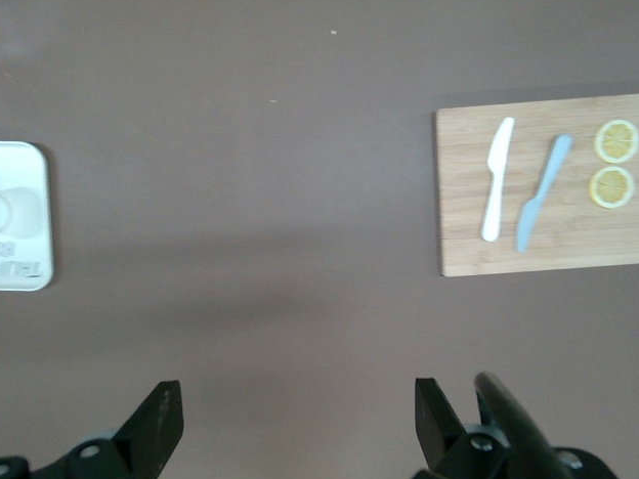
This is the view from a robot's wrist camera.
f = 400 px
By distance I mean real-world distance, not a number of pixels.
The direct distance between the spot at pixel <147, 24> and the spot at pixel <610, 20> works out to 64.0 cm.
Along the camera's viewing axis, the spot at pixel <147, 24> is 55.6 cm out.
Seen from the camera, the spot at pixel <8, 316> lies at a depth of 61.1 cm.
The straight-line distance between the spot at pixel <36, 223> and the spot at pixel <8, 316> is 15.5 cm.
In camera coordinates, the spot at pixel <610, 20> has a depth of 53.4 cm.
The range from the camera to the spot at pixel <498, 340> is 58.8 cm.
